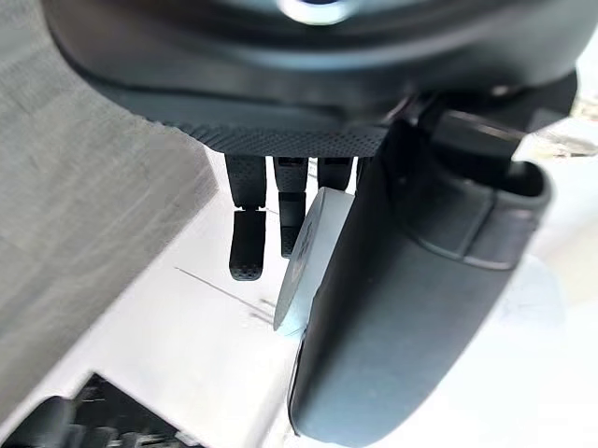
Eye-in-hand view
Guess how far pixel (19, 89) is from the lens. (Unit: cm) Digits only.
57.2
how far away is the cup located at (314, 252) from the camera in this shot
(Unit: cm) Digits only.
10.6
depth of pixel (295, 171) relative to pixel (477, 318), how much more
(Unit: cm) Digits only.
9.5
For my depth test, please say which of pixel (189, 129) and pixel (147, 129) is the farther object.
pixel (147, 129)
